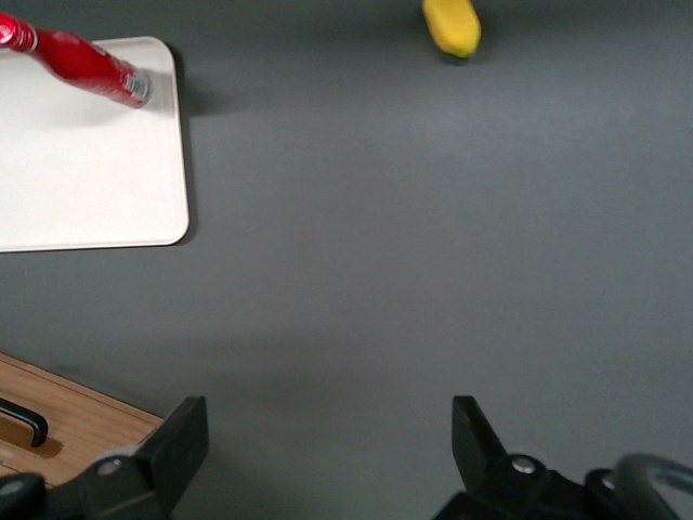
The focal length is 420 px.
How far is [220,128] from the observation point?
543 mm

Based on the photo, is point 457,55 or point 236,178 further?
point 236,178

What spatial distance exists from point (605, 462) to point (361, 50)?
24.84 inches

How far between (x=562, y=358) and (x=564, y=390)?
0.149ft

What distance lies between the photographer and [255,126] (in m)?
0.539

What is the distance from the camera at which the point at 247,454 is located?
59.8cm

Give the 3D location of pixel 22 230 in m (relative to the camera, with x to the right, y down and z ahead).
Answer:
(-0.465, -0.043, 0.583)

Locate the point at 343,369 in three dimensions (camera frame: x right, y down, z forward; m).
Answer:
(-0.011, 0.150, 0.571)

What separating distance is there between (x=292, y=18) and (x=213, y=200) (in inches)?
9.91

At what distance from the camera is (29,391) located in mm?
553

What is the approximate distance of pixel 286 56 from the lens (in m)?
0.525

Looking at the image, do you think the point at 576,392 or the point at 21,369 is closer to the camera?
the point at 576,392

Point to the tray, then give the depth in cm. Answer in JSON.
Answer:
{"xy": [87, 173], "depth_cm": 56.5}

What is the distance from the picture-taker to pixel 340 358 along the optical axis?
1.867 ft

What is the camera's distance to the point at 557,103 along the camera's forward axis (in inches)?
19.97

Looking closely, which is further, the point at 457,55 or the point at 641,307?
the point at 641,307

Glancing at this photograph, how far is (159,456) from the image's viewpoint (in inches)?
4.30

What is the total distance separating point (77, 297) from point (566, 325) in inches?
26.52
